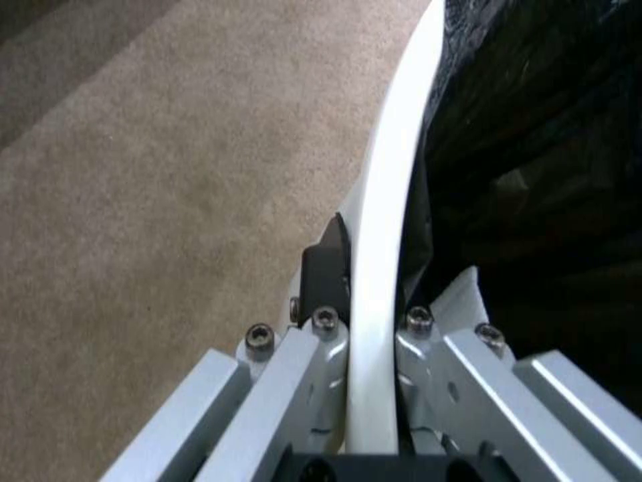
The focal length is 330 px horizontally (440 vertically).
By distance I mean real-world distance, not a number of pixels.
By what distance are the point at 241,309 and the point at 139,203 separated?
181 mm

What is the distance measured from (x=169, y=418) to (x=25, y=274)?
0.44 metres

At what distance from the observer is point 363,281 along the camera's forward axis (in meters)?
0.10

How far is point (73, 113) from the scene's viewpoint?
18.66 inches

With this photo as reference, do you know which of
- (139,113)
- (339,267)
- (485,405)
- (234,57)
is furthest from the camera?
(234,57)

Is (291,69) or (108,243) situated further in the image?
(291,69)

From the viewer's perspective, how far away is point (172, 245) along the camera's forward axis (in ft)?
1.44

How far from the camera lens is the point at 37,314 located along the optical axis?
368 mm

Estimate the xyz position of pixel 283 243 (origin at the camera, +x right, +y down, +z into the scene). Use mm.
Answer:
(-53, 4, 483)

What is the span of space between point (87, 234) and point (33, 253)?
0.182 ft

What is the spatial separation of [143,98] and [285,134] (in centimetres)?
22.8

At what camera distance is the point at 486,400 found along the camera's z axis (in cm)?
7.1

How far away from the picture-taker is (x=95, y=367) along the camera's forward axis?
0.36 m

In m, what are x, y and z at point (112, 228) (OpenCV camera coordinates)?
(-0.272, -0.011, 0.426)

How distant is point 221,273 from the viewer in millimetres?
442

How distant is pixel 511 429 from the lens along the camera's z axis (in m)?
0.07

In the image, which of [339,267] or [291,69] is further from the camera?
[291,69]

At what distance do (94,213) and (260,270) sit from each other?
222mm

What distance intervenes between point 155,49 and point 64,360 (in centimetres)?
39.9

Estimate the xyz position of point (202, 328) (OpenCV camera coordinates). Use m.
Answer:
(-0.146, 0.083, 0.409)

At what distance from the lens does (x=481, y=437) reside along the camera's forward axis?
0.240 feet

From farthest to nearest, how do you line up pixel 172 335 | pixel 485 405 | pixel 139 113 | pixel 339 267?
pixel 139 113, pixel 172 335, pixel 339 267, pixel 485 405

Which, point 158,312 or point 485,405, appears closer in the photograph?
point 485,405
